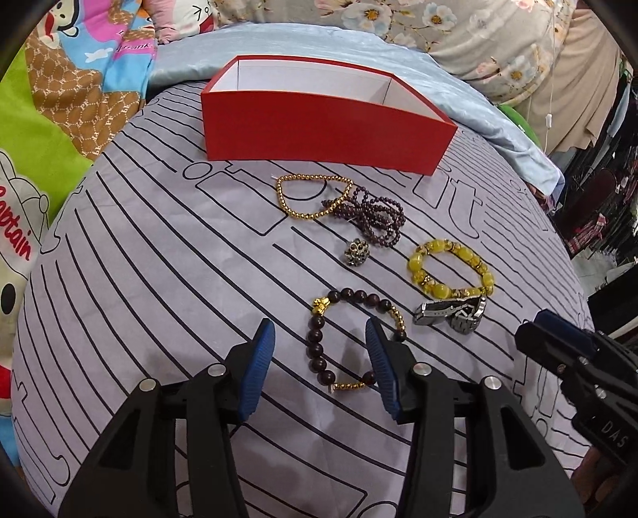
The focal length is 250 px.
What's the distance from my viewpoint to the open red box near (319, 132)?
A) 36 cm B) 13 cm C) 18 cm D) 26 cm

C

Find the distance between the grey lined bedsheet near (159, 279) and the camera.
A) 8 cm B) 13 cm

B

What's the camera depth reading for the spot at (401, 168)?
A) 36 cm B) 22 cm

B

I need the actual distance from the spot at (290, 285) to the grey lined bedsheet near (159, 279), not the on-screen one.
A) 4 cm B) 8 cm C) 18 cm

B

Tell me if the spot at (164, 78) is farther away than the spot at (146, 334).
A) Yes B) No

A

